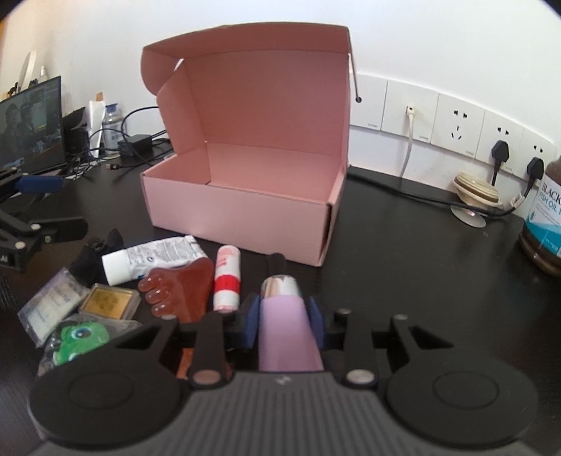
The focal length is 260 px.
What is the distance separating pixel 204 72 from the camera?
0.681 feet

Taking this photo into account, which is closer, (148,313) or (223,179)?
(148,313)

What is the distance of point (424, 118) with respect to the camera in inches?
13.15

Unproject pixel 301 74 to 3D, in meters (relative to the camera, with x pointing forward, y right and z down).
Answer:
(0.192, 0.016, -0.142)

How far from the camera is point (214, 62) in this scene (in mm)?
197

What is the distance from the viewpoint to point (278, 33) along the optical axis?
141mm

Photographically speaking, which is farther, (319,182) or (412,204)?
(412,204)

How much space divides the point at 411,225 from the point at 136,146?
49.3 centimetres

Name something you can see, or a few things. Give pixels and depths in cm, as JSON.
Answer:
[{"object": "bagged green toy", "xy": [79, 338], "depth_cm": 11.0}, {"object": "gold tin", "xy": [106, 299], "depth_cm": 15.6}, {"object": "brown paw-shaped comb", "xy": [178, 284], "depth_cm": 16.4}, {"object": "white tube", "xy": [151, 258], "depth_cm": 18.2}, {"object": "open pink cardboard box", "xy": [238, 210], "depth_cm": 19.4}, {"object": "lilac tube", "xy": [285, 330], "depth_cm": 11.1}]

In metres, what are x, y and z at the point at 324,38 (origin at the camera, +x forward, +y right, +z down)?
(0.139, 0.029, -0.140)

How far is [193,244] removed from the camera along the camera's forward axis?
0.22 meters

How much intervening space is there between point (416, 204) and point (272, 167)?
19.5 cm

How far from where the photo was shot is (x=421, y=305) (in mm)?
173

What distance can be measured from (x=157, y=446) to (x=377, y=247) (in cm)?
23.1

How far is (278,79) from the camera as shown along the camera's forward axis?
20.2 cm

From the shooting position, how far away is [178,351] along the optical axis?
0.08 meters

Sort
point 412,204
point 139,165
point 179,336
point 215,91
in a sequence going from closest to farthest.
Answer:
1. point 179,336
2. point 215,91
3. point 412,204
4. point 139,165

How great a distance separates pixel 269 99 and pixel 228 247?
145mm
